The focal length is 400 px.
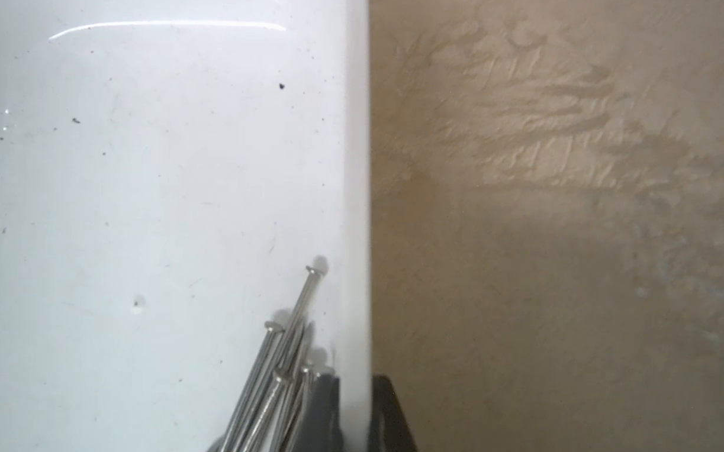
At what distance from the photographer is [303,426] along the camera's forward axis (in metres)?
0.082

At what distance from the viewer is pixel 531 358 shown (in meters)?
0.123

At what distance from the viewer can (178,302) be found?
0.142m

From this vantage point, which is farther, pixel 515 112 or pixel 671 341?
pixel 515 112

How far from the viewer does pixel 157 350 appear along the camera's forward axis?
0.460ft

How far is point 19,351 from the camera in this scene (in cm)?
14.4

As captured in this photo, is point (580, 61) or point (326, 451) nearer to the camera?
point (326, 451)

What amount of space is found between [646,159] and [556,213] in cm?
3.0

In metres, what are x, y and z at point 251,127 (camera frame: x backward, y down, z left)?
(-0.149, -0.036, 0.042)

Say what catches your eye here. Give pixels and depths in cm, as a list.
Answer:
- stored nails (264, 407): 13.4 cm
- box (97, 131): 15.3 cm

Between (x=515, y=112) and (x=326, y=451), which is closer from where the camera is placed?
(x=326, y=451)

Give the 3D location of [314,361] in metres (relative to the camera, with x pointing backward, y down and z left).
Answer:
(-0.136, 0.040, 0.016)

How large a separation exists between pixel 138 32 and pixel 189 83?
33 millimetres

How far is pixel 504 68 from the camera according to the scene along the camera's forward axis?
0.136m

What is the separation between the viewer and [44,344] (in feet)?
0.472

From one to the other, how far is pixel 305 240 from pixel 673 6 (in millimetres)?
140

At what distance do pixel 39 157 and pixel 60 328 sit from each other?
6.3 cm

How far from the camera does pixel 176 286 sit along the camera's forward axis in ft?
0.469
